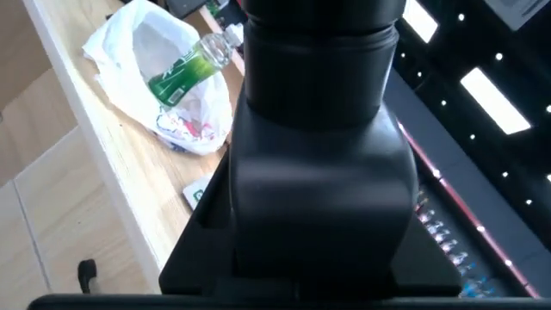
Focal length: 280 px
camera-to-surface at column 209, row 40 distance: 493 millimeters
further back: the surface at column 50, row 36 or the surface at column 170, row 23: the surface at column 170, row 23
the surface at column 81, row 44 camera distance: 488 millimeters
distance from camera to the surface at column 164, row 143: 500 millimeters
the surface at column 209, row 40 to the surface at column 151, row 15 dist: 114 millimeters
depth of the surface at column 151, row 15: 498 millimeters
